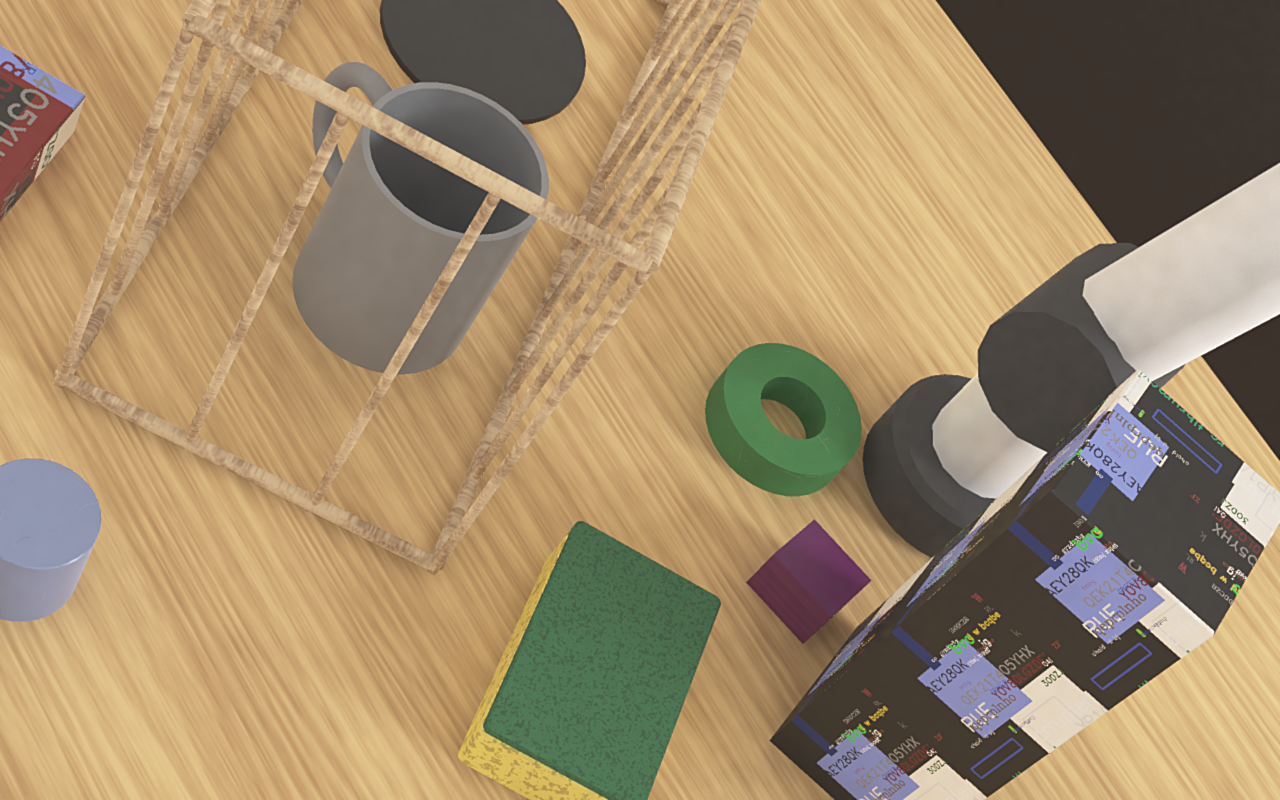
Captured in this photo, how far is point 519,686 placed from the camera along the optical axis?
0.767m

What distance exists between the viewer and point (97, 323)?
2.651 ft

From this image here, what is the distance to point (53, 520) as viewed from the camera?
0.718 metres

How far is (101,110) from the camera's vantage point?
0.872 m

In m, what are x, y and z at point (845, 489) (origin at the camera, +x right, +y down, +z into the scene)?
(0.091, 0.040, 0.929)

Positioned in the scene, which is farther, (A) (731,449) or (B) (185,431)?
(A) (731,449)

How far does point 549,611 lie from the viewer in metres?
0.790

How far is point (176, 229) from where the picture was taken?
2.807 feet

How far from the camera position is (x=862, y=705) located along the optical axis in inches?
31.37

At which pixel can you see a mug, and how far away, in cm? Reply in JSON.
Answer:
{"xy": [392, 248], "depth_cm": 79.9}

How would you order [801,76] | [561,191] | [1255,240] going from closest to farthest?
[1255,240] → [561,191] → [801,76]

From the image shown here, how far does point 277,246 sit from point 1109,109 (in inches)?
35.11

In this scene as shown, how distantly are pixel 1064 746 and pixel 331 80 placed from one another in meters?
0.418

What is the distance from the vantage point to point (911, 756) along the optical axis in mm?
797

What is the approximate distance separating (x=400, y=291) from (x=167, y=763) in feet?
0.661

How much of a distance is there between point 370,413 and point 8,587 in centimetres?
13.8

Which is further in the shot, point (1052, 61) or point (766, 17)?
point (1052, 61)

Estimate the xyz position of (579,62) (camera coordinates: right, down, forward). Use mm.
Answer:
(-29, -161, 998)
